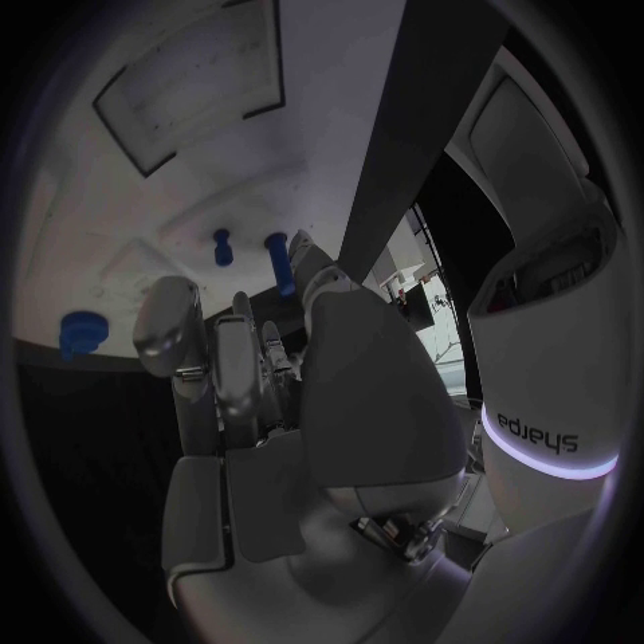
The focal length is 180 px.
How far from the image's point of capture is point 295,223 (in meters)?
0.153

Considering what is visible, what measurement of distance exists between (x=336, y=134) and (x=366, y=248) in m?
0.204

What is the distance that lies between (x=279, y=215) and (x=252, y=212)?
23 millimetres

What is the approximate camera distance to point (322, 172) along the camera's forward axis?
117mm

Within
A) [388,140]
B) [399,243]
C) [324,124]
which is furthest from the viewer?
[399,243]

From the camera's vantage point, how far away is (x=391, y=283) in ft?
5.102

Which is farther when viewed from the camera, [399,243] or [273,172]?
[399,243]

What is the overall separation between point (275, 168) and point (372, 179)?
0.093m

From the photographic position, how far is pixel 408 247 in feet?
4.953

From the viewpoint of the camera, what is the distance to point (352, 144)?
0.103 m

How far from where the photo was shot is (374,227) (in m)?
0.228

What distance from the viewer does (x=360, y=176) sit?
0.135 meters

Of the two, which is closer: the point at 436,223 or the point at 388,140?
the point at 388,140

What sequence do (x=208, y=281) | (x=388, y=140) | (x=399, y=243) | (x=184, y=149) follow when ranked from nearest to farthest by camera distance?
(x=184, y=149)
(x=388, y=140)
(x=208, y=281)
(x=399, y=243)

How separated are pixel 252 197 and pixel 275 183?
0.017 meters

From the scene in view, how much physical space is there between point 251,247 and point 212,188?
0.065m

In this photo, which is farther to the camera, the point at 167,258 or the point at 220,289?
the point at 220,289

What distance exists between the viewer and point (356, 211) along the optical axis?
0.591 feet

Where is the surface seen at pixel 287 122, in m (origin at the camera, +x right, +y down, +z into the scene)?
(-0.016, -0.087, 0.075)

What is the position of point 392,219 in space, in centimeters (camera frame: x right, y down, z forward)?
(10.5, -11.4, 22.5)

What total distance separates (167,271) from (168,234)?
3.8cm

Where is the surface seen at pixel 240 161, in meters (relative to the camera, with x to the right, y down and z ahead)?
(-0.045, -0.074, 0.084)

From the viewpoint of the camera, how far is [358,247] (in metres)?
0.265
